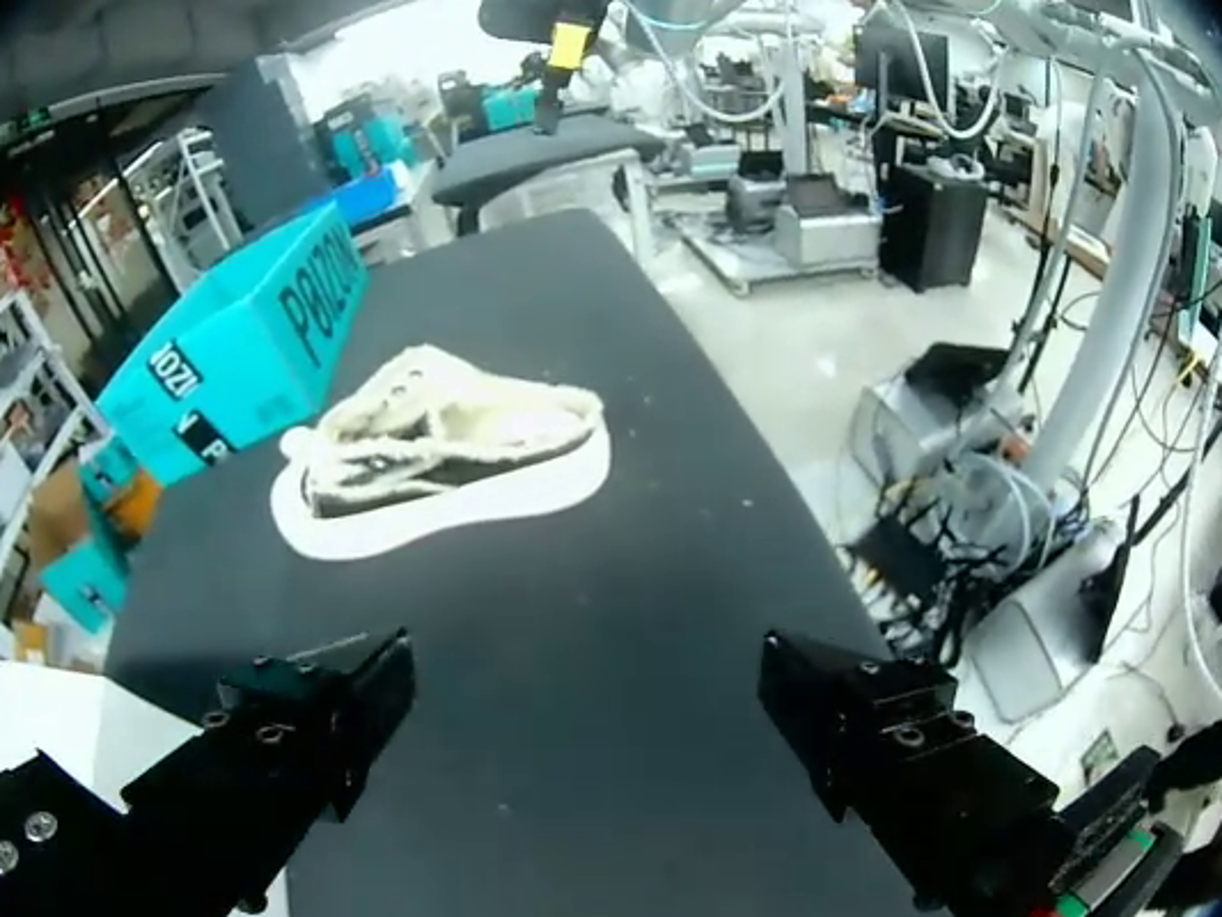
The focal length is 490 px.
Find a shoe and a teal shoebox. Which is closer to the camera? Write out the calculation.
Shoe: at (445, 443), depth ~ 26.7 cm
Teal shoebox: at (237, 365), depth ~ 39.5 cm
Compare the depths: 26.7 < 39.5
Closer to the camera: shoe
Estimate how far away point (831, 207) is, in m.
1.601
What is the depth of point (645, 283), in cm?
51.9
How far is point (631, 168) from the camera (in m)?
1.256
